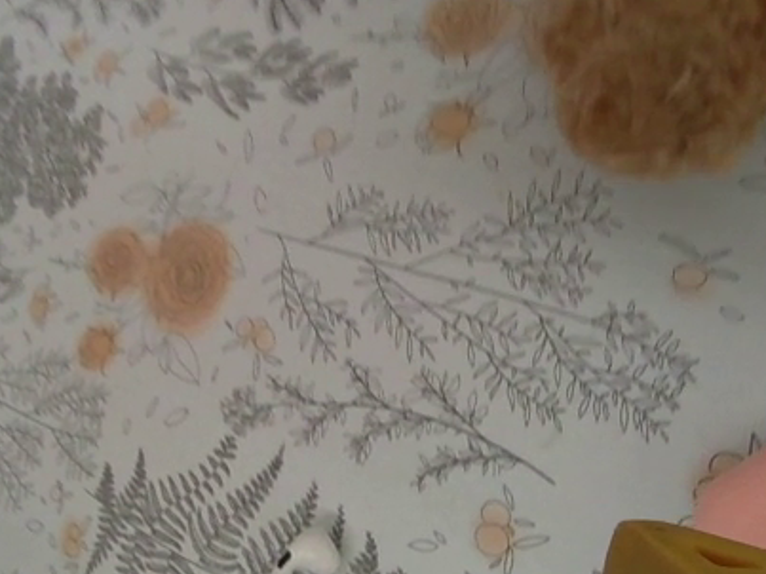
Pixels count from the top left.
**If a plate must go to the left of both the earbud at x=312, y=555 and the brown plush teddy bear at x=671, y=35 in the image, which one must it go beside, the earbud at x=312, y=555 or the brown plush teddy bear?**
the earbud

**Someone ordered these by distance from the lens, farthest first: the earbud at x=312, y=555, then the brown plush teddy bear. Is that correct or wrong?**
correct

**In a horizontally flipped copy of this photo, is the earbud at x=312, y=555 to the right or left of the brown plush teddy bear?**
right

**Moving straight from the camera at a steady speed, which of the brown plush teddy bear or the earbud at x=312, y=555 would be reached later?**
the earbud

